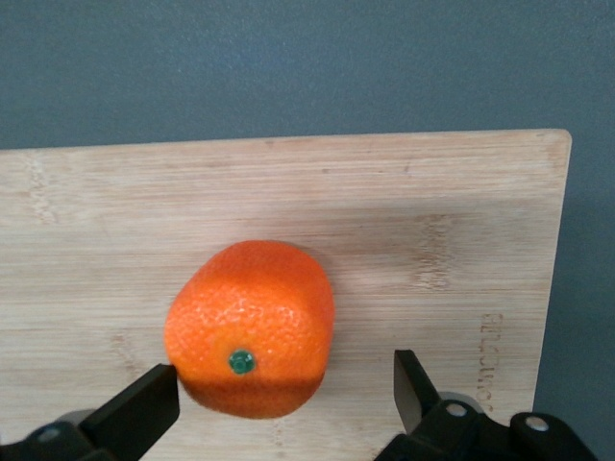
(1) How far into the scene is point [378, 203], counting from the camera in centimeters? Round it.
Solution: 17
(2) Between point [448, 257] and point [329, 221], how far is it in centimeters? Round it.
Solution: 6
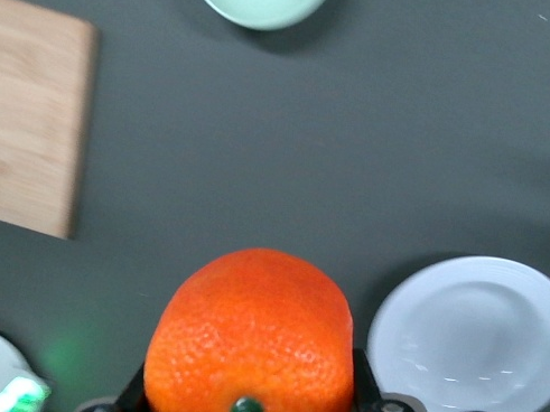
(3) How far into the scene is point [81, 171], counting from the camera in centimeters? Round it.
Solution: 49
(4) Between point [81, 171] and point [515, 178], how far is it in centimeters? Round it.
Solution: 47
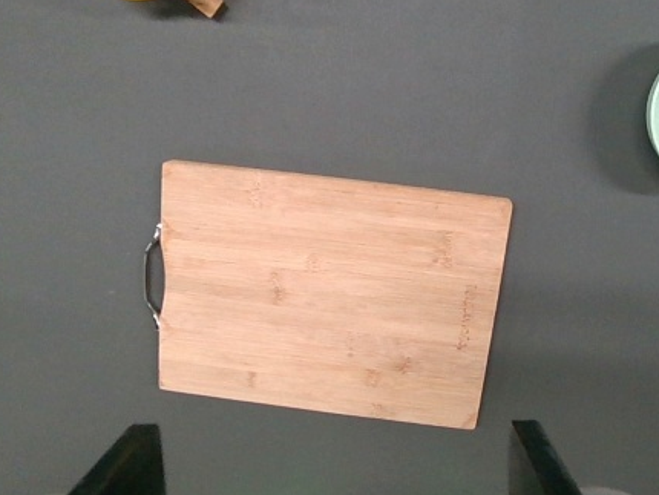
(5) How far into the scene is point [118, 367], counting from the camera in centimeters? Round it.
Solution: 64
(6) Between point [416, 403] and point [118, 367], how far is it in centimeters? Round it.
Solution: 31
